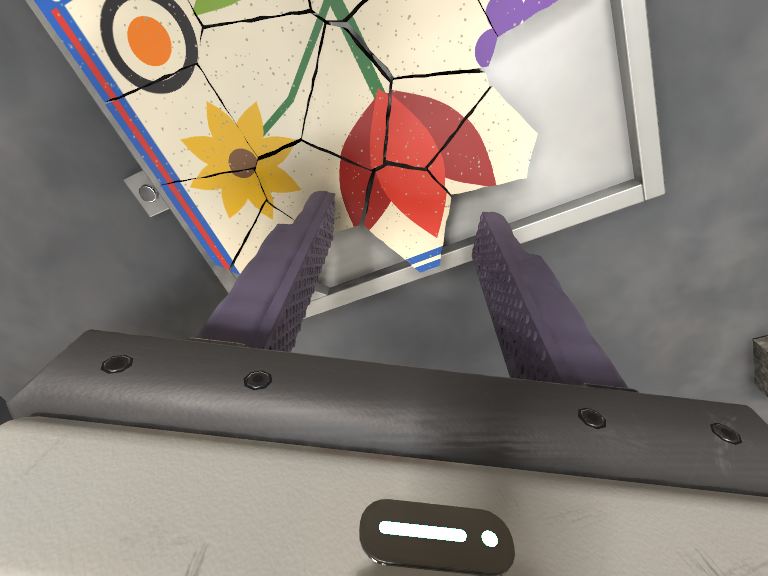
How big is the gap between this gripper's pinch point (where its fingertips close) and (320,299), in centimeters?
7.6

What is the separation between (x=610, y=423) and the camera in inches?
2.90

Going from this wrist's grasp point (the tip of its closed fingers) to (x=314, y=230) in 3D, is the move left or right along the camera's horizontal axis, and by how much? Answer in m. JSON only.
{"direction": "left", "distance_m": 0.036}

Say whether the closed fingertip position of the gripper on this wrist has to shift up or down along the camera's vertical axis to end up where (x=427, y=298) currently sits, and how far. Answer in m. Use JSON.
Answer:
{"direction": "down", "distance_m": 0.037}

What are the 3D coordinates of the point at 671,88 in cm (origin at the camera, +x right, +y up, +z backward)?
(13.7, 9.5, -20.2)

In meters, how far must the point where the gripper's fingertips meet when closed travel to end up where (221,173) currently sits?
0.09

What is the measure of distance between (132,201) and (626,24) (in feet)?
0.85

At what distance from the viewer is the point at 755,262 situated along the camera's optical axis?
0.24 metres

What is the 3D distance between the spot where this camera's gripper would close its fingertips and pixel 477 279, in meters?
0.07

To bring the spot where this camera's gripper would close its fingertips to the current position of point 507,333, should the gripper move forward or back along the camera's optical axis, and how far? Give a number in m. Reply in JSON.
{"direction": "back", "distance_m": 0.066}

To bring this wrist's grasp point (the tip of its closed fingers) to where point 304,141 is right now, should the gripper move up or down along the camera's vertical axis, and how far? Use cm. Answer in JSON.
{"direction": "up", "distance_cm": 3.8}

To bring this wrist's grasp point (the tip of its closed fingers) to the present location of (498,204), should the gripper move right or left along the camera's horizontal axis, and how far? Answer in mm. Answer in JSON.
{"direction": "right", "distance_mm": 51}

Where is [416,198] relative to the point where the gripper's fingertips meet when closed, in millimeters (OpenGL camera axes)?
(5, 13, 0)

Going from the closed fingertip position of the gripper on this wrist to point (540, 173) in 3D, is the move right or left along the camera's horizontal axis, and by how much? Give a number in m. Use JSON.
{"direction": "right", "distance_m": 0.071}

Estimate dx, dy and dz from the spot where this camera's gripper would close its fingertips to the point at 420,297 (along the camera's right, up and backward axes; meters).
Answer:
(0.013, -0.036, -0.060)

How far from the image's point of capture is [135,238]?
0.830 feet

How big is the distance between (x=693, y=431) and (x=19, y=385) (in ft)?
1.35

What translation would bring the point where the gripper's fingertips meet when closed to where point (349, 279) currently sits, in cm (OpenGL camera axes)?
(-3.1, -2.5, -5.0)

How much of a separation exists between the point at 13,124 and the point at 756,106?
1.230 ft

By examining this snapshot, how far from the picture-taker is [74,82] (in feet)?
0.69
